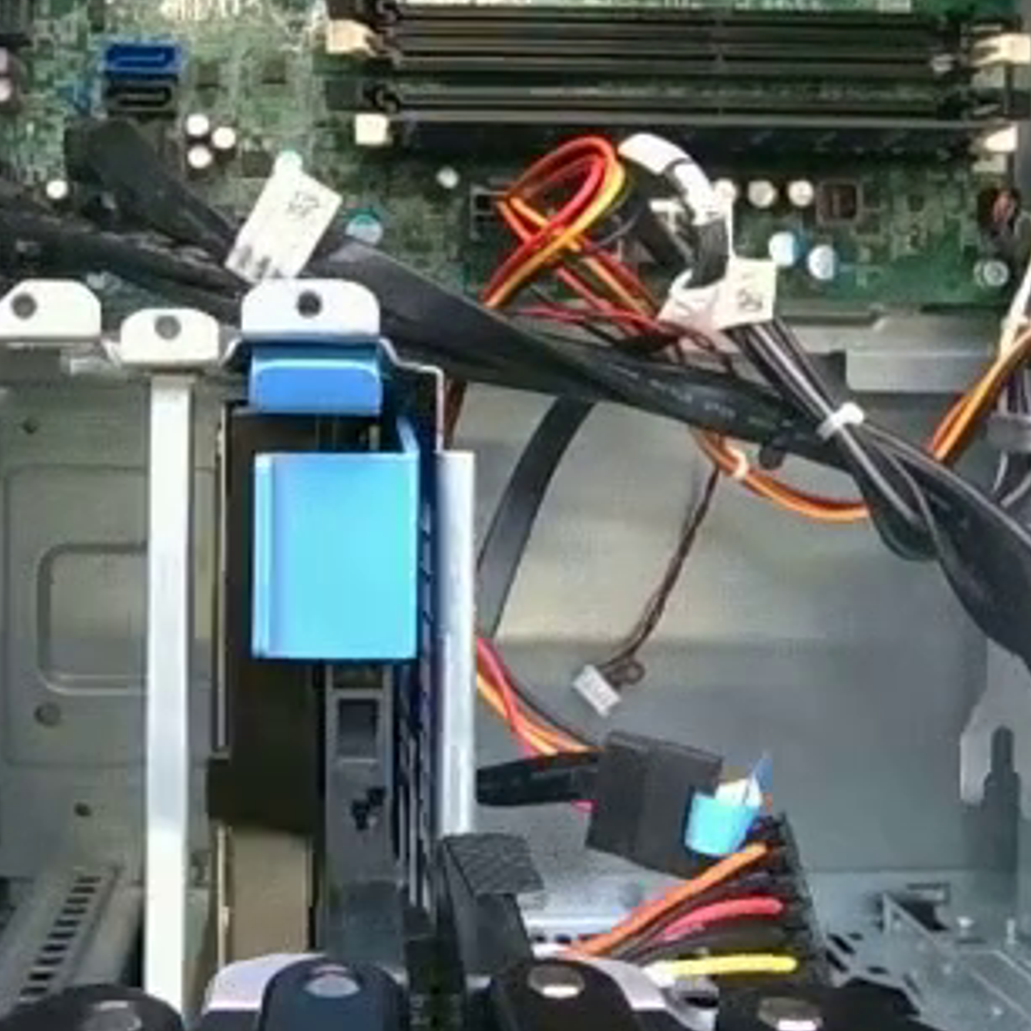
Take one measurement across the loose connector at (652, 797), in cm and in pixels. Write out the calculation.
Real size ~ 1.4 cm
Edge pixels: (641, 862), (663, 740)
Size in pixels = sqrt((663 - 641)**2 + (862 - 740)**2) = 124 px
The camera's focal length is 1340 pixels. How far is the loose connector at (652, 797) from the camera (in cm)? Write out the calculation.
Distance from the camera = focal length * real size / size in pixels = 1340 * 1.4 / 124 = 15.1 cm
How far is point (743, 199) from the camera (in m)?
0.31
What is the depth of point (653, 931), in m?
0.17
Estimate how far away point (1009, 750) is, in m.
0.27
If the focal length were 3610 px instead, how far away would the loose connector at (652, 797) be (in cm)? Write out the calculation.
Distance from the camera = focal length * real size / size in pixels = 3610 * 1.4 / 124 = 40.8 cm
